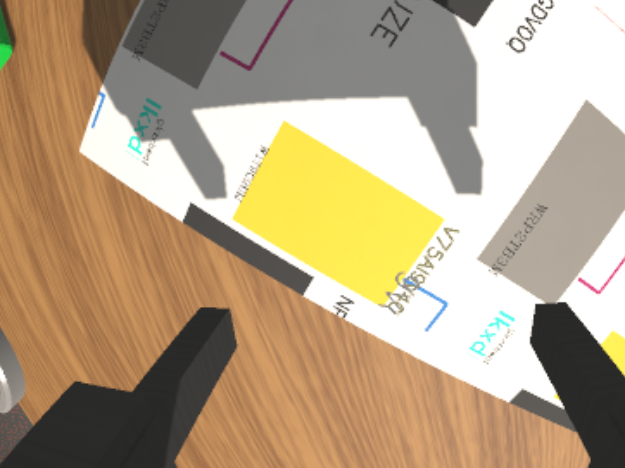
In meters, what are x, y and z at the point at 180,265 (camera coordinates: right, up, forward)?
(-0.059, -0.014, 0.179)

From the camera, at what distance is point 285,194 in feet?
0.523

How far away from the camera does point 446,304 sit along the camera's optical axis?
0.532 feet

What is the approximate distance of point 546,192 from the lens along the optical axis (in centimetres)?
14.0

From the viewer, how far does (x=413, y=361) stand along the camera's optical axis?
0.174 m

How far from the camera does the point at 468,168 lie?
143 millimetres

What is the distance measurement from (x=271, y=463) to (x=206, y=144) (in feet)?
0.572

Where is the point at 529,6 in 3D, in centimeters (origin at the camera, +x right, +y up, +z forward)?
(7.6, 8.4, 12.0)

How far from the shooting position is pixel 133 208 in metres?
0.175

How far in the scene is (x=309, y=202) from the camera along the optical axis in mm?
159

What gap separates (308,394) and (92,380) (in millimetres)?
136

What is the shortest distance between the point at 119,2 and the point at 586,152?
20.2cm

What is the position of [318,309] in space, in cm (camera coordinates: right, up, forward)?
(0.2, -3.2, 17.3)

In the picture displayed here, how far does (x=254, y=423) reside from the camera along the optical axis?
0.203 m

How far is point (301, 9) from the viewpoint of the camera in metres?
0.136
